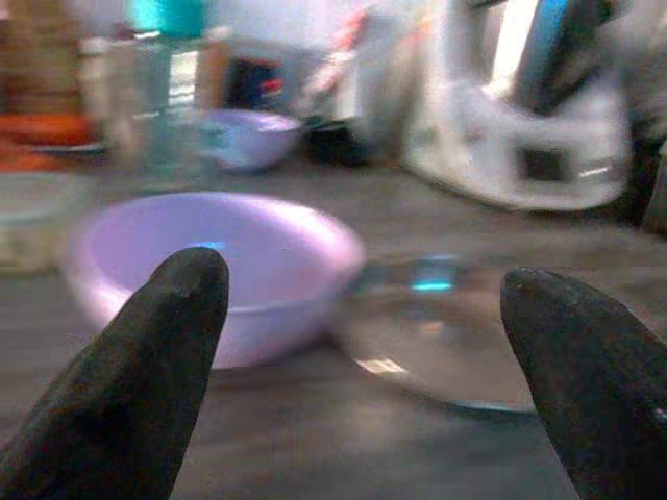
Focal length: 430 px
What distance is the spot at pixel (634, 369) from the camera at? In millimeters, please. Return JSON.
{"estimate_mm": 63}
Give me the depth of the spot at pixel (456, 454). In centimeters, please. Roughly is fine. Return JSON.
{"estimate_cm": 20}
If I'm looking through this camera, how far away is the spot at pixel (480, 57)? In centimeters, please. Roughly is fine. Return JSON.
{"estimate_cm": 60}
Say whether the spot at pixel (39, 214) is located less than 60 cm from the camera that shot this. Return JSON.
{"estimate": true}
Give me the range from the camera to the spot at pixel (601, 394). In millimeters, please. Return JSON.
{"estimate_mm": 67}
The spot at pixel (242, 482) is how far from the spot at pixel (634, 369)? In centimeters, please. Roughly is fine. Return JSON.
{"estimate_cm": 16}
